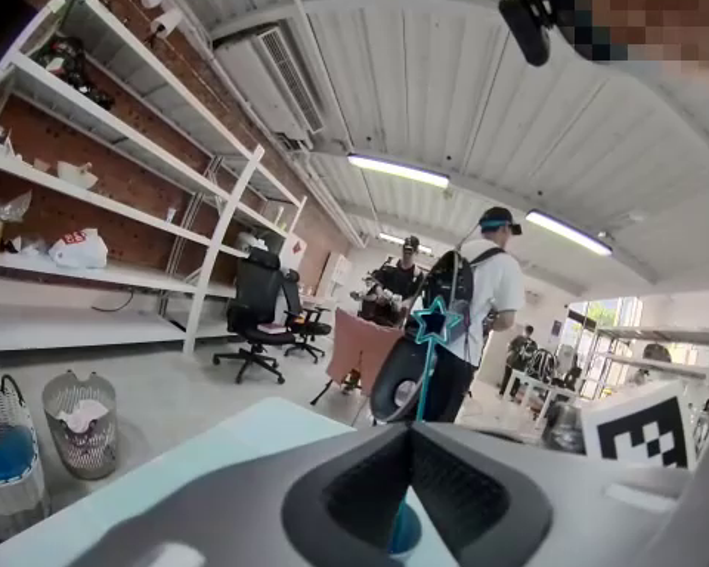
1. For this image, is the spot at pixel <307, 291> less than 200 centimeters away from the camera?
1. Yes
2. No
2. No
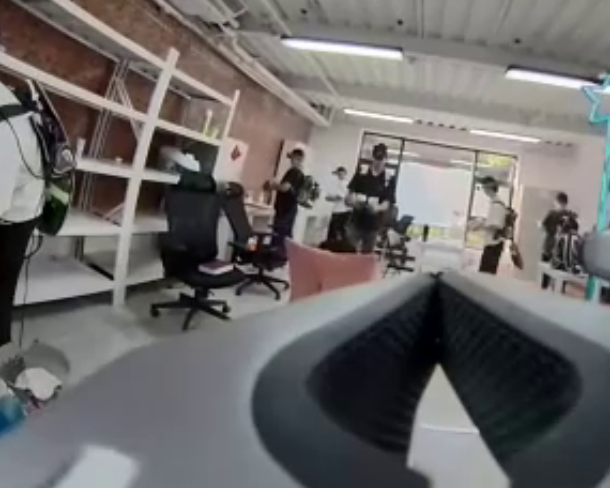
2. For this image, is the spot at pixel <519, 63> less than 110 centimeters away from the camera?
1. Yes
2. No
2. No
